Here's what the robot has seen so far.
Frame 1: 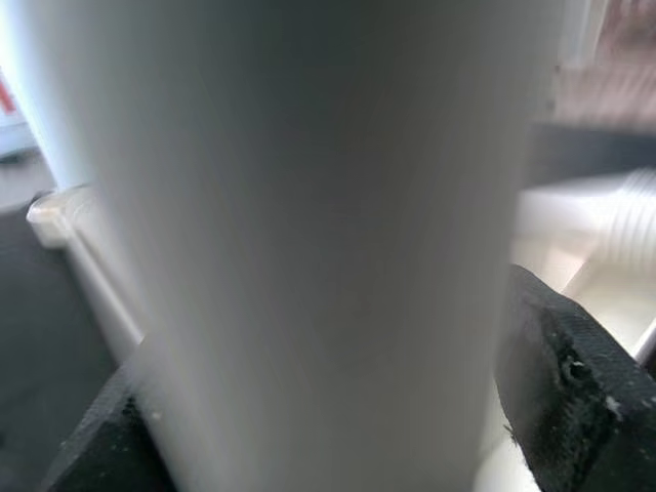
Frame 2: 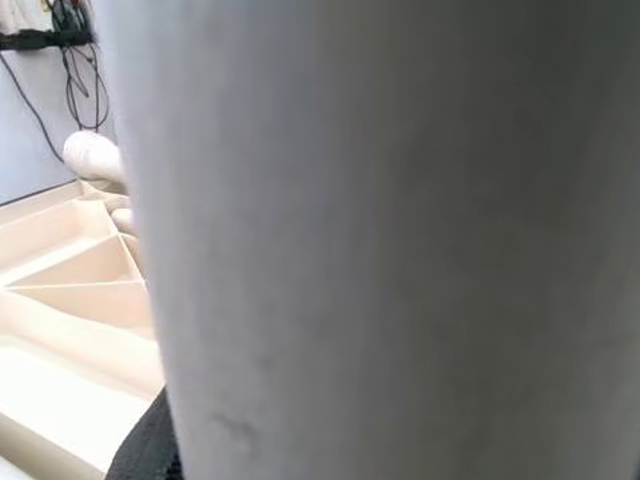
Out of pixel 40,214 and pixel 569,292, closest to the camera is pixel 569,292.
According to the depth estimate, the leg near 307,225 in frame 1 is 3.2 in from the camera.
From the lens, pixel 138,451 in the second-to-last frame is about 2.6 in away.
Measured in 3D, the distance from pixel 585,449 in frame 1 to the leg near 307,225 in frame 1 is 2.2 in.
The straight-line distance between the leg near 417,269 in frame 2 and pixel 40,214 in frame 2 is 16.3 in.
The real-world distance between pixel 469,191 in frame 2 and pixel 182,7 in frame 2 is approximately 1.1 in.
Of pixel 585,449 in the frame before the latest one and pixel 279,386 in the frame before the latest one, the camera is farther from pixel 279,386 in the frame before the latest one.
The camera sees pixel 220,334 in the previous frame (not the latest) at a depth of 2.7 in.
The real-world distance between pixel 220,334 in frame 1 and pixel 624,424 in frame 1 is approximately 2.3 in.
